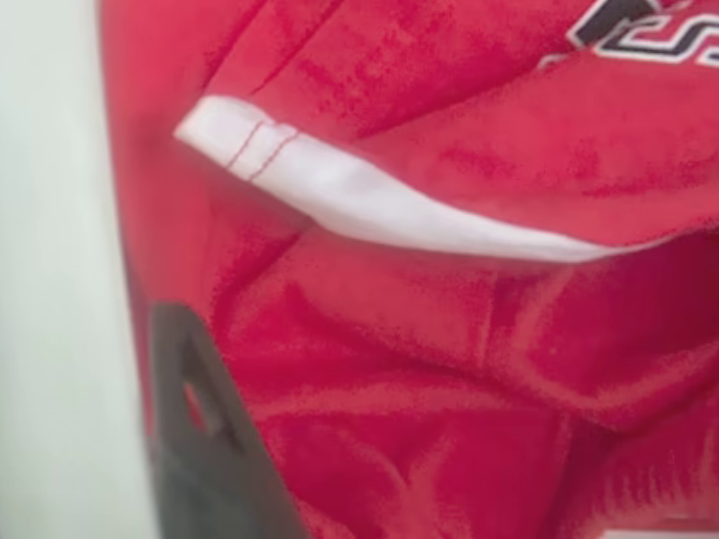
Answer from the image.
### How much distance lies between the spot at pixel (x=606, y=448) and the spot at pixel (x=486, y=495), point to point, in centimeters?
2.6

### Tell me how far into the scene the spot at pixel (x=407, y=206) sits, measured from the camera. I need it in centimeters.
16.6

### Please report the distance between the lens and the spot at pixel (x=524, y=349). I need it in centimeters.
18.3

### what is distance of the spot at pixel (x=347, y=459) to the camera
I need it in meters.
0.185

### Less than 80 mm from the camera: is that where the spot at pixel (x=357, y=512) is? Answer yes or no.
no

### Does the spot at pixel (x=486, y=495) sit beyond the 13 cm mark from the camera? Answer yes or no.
yes

